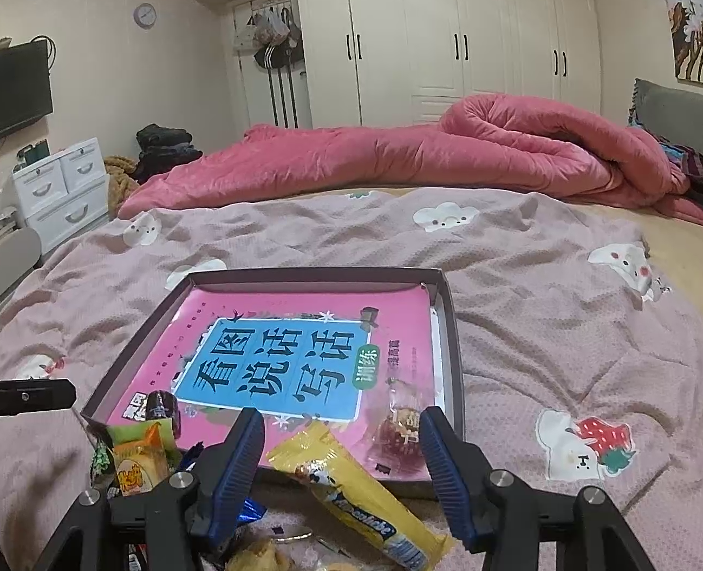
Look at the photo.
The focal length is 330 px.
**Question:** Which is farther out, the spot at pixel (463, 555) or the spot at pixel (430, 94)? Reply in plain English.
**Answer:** The spot at pixel (430, 94), by depth.

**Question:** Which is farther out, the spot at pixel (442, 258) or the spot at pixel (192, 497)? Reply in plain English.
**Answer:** The spot at pixel (442, 258), by depth.

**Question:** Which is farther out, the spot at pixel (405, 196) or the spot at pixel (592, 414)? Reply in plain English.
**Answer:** The spot at pixel (405, 196), by depth.

